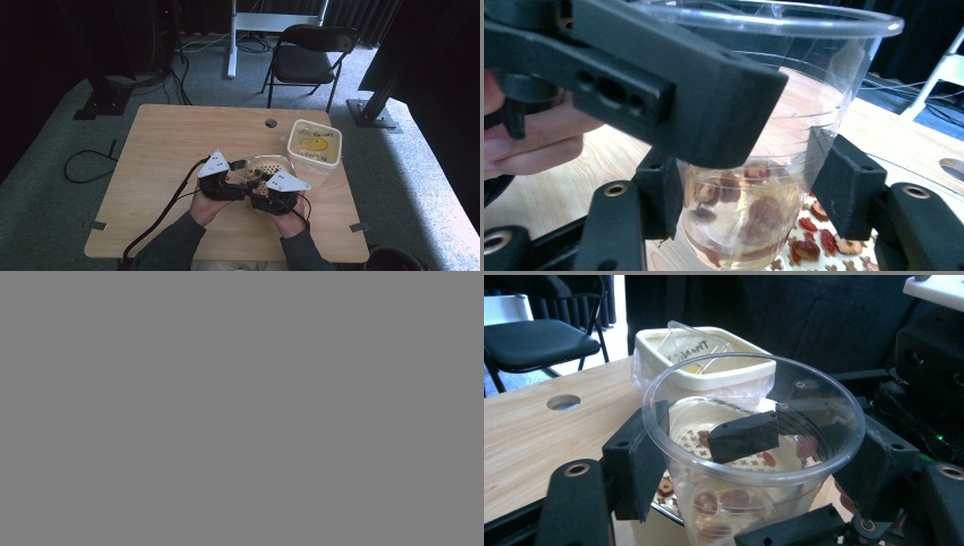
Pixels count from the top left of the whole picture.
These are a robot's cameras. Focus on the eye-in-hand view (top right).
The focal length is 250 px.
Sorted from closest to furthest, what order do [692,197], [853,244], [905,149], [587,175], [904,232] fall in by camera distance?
1. [904,232]
2. [692,197]
3. [853,244]
4. [587,175]
5. [905,149]

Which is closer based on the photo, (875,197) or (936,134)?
(875,197)

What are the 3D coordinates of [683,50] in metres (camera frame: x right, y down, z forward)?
(-0.007, -0.015, 0.043)

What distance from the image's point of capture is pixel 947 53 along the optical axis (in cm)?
134.1

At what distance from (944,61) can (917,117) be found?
13.65 inches

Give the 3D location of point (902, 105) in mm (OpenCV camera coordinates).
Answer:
(1191, -198, 1628)

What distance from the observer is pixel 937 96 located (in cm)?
165.2

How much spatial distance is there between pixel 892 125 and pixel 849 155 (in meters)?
0.43

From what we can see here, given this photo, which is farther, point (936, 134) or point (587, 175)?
point (936, 134)

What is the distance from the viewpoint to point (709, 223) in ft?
0.27

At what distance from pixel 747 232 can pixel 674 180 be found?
0.03 metres

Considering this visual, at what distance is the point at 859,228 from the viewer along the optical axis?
0.252 ft

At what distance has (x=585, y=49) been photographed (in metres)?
0.05

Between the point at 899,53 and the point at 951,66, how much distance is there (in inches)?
17.41

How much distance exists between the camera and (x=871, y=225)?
2.90 inches

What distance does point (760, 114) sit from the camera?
51 millimetres

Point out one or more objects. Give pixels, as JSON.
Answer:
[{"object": "cup", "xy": [801, 113]}]

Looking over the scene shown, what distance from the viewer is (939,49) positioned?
1.58 m
